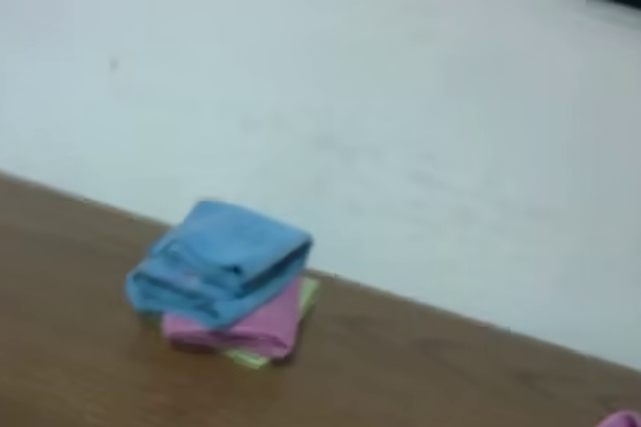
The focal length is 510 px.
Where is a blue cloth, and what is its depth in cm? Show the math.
Pixel: (225, 261)
Edges: (151, 249), (289, 282)
Size in the image = √((289 − 151)² + (282 − 249)²) = 142 px
Actual size ≈ 12.7 cm
Distance from the camera = focal length × actual size / size in the image = 510 × 12.7 / 142 = 45.6 cm
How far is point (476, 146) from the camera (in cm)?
60.3
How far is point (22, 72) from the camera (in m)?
0.658
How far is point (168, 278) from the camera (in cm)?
40.6
